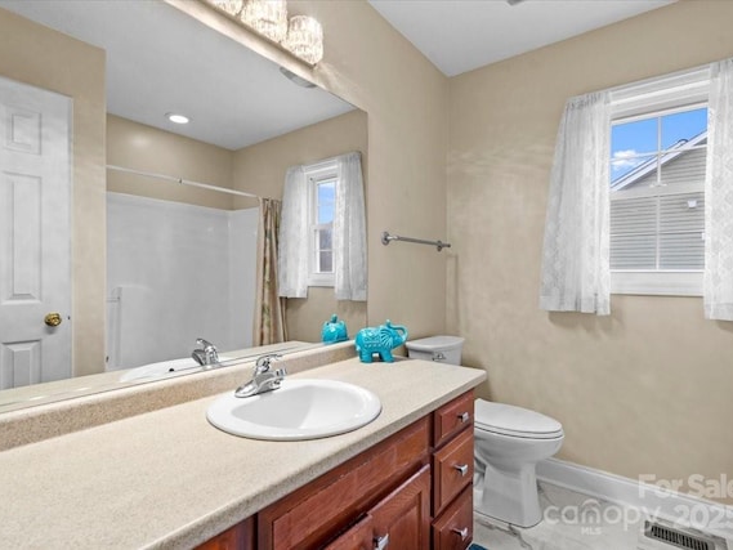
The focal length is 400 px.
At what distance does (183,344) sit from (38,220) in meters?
0.51

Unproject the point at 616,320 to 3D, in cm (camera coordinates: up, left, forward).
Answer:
(-23, -129, 209)

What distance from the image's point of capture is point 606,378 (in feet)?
6.97

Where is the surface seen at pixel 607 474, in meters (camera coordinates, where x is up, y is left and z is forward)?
(-1.04, -1.26, 2.12)

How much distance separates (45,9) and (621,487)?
290 centimetres

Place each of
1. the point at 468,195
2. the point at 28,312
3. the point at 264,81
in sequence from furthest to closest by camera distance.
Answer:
the point at 468,195 > the point at 264,81 > the point at 28,312

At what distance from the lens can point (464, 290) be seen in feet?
8.51

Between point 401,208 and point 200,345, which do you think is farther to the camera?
point 401,208

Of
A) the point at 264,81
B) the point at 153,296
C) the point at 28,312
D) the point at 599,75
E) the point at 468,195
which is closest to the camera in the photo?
the point at 28,312

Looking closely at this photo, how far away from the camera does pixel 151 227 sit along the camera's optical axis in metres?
1.13

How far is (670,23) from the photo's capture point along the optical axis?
1956 millimetres

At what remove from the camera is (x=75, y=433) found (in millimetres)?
942

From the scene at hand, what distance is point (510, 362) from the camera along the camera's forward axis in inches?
95.3

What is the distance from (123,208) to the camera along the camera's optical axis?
1078 mm

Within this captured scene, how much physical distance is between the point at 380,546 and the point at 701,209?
2.03 m

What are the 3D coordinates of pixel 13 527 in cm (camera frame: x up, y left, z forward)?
(-37, 52, 58)

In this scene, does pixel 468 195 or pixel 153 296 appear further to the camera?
pixel 468 195

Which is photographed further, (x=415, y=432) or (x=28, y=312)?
(x=415, y=432)

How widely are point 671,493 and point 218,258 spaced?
234 cm

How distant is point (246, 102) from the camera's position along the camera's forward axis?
4.66ft

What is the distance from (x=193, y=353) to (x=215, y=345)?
0.08 metres

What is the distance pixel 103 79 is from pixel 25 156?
30cm

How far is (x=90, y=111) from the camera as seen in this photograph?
1.01 meters
